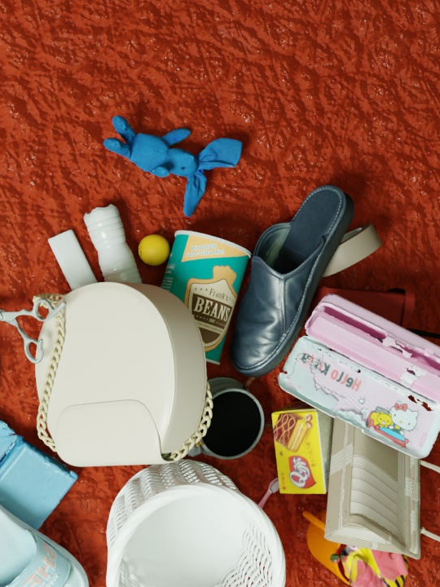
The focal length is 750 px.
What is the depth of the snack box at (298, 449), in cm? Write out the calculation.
Edges: (298, 406), (298, 494)
Actual size: about 11.3 cm
Size in pixels = 494 - 406 = 88 px
Depth = focal length * actual size / size in pixels = 750 * 11.3 / 88 = 96.3 cm
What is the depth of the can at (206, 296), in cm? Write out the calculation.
Edges: (240, 245), (206, 360)
Actual size: about 15.0 cm
Size in pixels = sqrt((240 - 206)^2 + (360 - 245)^2) = 120 px
Depth = focal length * actual size / size in pixels = 750 * 15.0 / 120 = 93.8 cm
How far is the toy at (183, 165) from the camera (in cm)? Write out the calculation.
Edges: (113, 116), (204, 193)
Actual size: about 15.0 cm
Size in pixels = sqrt((204 - 113)^2 + (193 - 116)^2) = 119 px
Depth = focal length * actual size / size in pixels = 750 * 15.0 / 119 = 94.5 cm
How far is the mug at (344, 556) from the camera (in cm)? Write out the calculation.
Edges: (306, 532), (403, 586)
Actual size: about 14.3 cm
Size in pixels = sqrt((403 - 306)^2 + (586 - 532)^2) = 111 px
Depth = focal length * actual size / size in pixels = 750 * 14.3 / 111 = 96.6 cm
